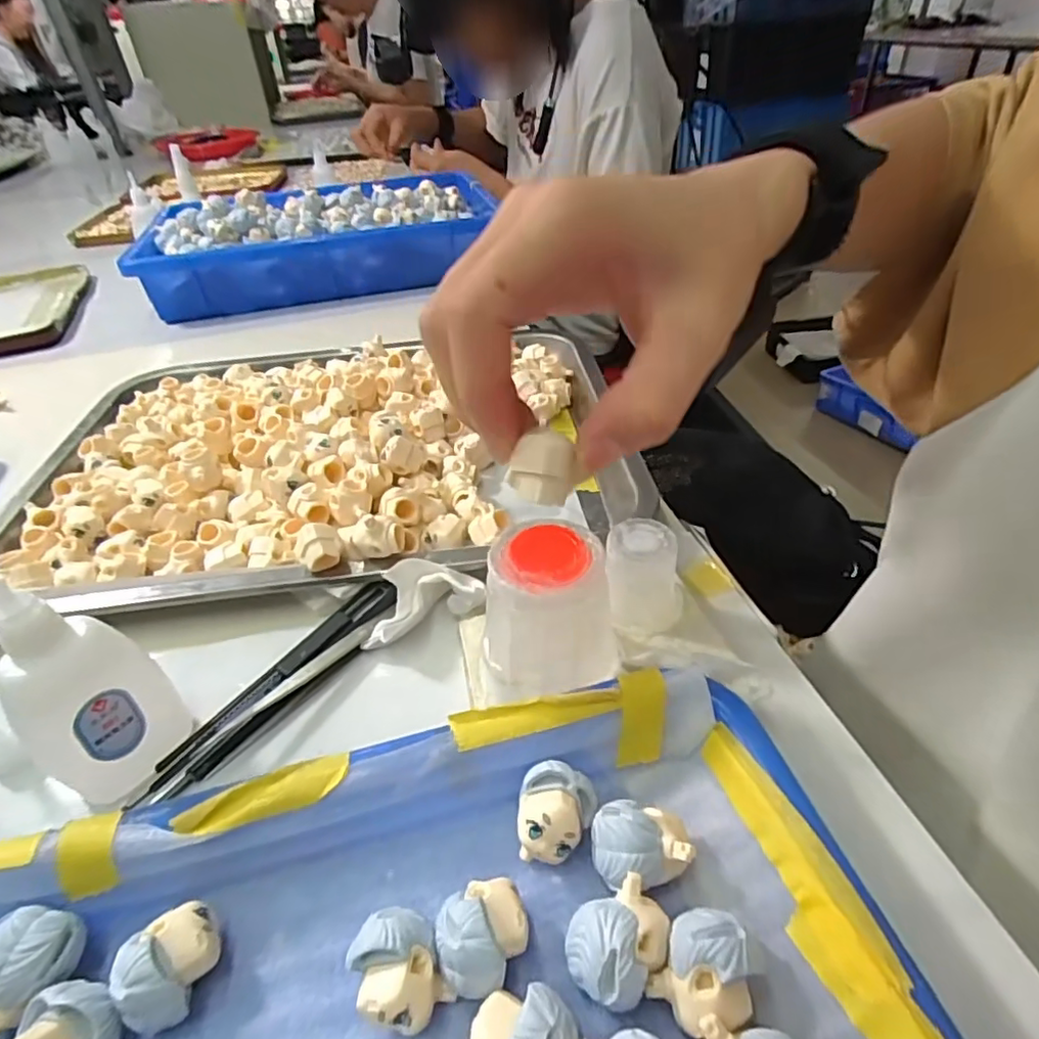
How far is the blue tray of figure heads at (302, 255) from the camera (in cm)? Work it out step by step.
Edge pixels: (117, 268), (494, 212)
Real span ≈ 42.1 cm
Span in the image = sqrt((494 - 117)^2 + (268 - 212)^2) = 381 px
Focal length ≈ 610 px
Depth = focal length * real span / span in the image = 610 * 42.1 / 381 = 67.4 cm
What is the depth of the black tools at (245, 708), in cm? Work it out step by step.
Edge pixels: (146, 806), (396, 588)
Real span ≈ 13.5 cm
Span in the image = sqrt((396 - 146)^2 + (806 - 588)^2) = 332 px
Depth = focal length * real span / span in the image = 610 * 13.5 / 332 = 24.8 cm
